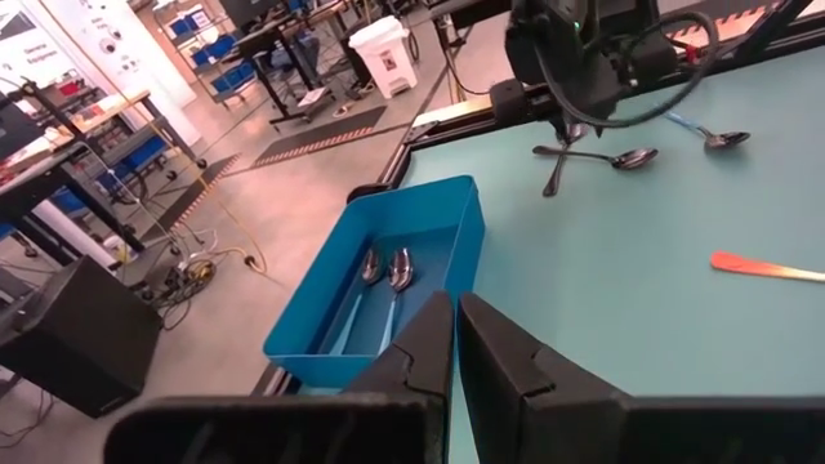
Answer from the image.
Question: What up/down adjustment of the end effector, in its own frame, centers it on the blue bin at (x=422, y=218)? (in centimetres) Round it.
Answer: Move the gripper 11 cm down.

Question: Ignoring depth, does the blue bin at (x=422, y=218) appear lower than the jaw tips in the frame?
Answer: No.

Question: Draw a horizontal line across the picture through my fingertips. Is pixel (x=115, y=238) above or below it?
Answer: In the picture, pixel (x=115, y=238) is above the fingertips.

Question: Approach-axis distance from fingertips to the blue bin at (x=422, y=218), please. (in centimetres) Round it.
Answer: Around 43 cm forward.

